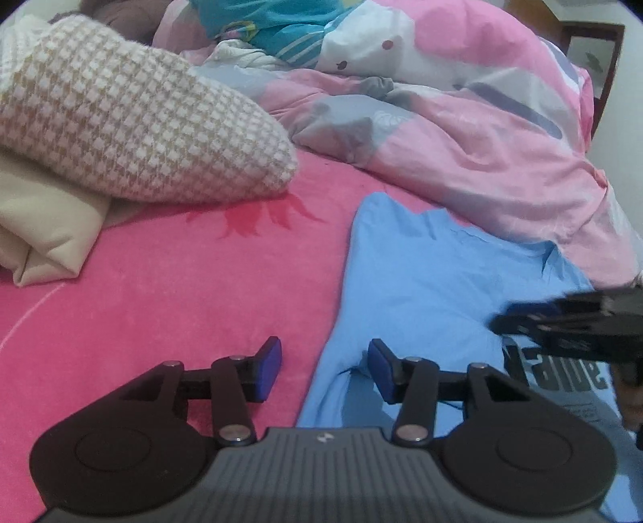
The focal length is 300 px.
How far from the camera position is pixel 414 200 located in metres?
0.372

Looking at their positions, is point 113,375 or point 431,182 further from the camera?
point 431,182

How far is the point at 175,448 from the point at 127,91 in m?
0.221

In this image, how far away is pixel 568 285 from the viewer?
332 mm

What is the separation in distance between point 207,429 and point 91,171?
7.33 inches

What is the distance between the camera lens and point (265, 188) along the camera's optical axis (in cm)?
28.1

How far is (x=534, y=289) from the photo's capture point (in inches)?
11.52

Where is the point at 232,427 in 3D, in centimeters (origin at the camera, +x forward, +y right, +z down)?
(6.2, -2.2, 3.6)

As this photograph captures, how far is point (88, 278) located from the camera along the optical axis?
0.505 feet

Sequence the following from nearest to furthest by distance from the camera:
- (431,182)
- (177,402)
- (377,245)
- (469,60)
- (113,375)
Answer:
1. (177,402)
2. (113,375)
3. (377,245)
4. (431,182)
5. (469,60)

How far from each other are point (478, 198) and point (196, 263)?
0.347 metres

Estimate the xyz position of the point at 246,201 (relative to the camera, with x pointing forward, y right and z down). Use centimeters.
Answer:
(28.1, -7.7, -7.1)

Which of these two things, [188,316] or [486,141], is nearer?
[188,316]

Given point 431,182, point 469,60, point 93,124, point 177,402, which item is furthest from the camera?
point 469,60

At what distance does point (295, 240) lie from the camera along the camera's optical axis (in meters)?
0.248

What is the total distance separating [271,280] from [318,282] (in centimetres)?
3.4

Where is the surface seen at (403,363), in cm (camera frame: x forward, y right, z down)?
(10.3, 2.9, 3.2)

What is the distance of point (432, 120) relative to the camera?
0.430 m

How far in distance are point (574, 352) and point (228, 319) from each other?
0.718 ft

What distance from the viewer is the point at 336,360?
156 mm

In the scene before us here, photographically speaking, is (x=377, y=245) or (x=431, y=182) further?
(x=431, y=182)

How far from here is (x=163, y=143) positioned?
194 mm

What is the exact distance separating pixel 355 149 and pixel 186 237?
11.43 inches
